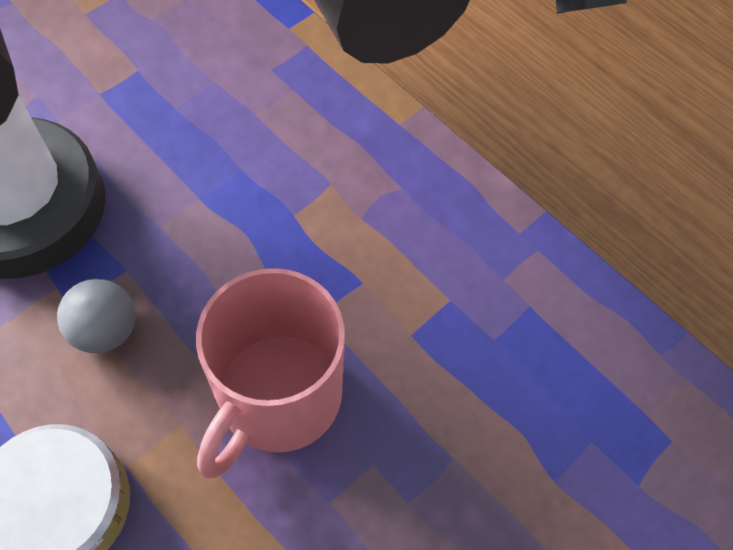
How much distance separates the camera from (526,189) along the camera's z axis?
1.383 meters

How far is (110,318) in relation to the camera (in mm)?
499

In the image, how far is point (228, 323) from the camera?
0.483 m

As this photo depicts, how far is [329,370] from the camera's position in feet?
1.405

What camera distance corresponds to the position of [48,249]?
53.5 cm

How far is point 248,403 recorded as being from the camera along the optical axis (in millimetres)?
419

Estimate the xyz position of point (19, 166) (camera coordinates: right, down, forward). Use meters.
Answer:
(-0.221, -0.069, 0.499)

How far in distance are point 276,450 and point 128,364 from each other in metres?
0.118

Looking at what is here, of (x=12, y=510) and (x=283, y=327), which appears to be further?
(x=283, y=327)

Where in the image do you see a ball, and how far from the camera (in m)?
(96, 316), 0.495 m

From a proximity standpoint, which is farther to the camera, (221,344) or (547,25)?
(547,25)

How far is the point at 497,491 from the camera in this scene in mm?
502

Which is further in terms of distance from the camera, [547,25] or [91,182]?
[547,25]

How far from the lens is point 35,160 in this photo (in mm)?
513

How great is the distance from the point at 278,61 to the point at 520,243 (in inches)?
9.95

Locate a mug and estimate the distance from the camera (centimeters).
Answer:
[269, 360], 53.1 centimeters

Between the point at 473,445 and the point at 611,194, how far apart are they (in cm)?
97.7

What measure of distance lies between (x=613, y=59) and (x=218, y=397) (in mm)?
1314

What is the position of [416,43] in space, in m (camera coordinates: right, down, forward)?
(0.031, -0.145, 0.493)
